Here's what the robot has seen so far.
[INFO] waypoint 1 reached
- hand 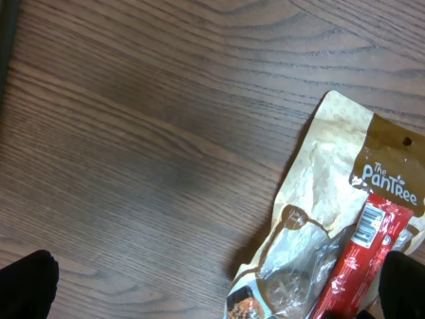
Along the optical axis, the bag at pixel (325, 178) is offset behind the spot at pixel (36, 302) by sixteen centimetres.
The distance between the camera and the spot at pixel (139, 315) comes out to thirty-one centimetres.
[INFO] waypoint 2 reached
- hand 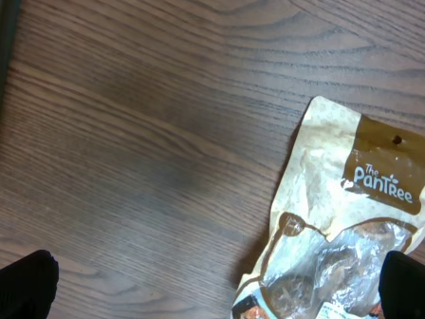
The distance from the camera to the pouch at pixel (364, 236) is twenty-six centimetres.
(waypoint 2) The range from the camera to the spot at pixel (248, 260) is twenty-nine centimetres.
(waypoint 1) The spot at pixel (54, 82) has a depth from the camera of twenty-six centimetres.
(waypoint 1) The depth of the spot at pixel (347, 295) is twenty-six centimetres.
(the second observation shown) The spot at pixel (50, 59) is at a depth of twenty-five centimetres.
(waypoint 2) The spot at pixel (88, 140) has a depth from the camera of twenty-seven centimetres.
